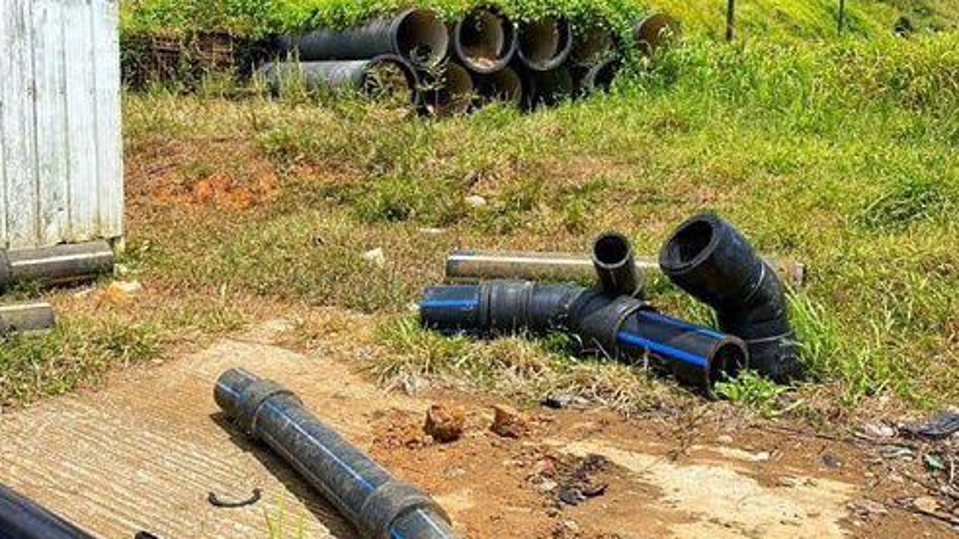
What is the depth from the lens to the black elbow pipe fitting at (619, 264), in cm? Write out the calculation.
Opposite edges: (606, 231), (624, 296)
Physical span across the view ≈ 29.4 cm
Span in pixels = √((624 − 606)² + (296 − 231)²) = 67 px
Focal length ≈ 980 px
Distance from the camera = focal length × physical span ÷ span in pixels = 980 × 29.4 ÷ 67 = 430.0 cm
